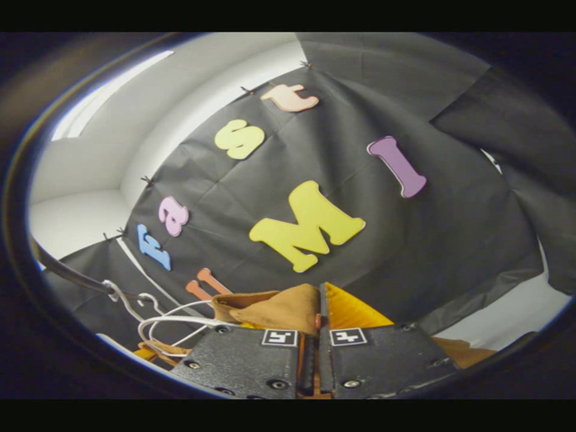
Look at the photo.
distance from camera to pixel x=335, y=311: 9.8 cm.
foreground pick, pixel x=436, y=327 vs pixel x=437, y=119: Pixel x=437, y=119.
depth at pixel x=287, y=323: 8.8 cm.
